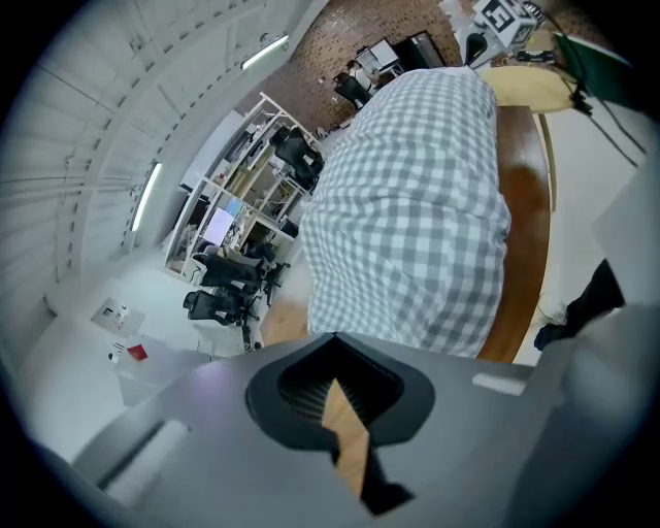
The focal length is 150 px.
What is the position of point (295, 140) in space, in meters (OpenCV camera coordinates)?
(-0.398, -1.453, 1.704)

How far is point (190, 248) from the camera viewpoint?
2.245 m

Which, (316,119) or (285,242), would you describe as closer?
(285,242)

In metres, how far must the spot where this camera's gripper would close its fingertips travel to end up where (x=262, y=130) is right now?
3.139

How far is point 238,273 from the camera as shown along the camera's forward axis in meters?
1.567

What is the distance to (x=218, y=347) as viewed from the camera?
1.546 metres

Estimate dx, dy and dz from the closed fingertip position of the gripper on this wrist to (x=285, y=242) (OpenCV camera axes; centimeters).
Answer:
(-66.7, -26.4, 231.2)

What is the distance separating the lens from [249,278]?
1621 mm

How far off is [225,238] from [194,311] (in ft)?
3.840

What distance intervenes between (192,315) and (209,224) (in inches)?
52.50

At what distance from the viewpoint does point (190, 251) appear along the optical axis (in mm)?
2228

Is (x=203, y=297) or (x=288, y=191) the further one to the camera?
(x=288, y=191)

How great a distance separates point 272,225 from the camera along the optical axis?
2.032 m

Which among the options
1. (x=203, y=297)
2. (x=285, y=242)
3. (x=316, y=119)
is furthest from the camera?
(x=316, y=119)

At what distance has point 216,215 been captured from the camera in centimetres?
205.7

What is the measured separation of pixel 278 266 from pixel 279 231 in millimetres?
481

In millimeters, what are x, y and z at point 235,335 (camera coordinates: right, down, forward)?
(-1282, 1116, 1894)

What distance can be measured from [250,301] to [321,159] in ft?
7.790

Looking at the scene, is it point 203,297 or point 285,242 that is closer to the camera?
point 203,297

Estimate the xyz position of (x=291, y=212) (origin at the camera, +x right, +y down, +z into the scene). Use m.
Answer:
(-0.660, -0.799, 2.815)

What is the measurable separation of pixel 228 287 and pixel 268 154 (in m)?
2.190

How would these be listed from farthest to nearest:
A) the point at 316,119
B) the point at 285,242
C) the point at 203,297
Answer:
the point at 316,119 → the point at 285,242 → the point at 203,297

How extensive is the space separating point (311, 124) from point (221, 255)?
4.298m

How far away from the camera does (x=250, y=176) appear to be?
2314mm

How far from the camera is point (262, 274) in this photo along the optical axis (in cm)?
195.5

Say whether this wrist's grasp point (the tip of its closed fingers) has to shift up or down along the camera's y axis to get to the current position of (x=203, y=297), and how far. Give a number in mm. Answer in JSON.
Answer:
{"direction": "down", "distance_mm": 455}
